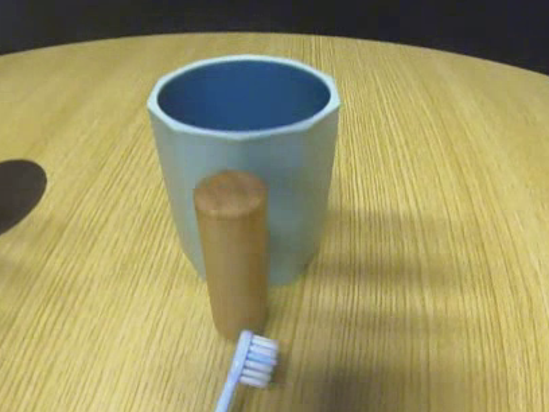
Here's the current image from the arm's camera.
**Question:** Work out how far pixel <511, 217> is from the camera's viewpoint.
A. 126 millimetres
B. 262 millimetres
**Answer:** B

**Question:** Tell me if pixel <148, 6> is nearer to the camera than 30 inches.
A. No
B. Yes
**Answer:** B

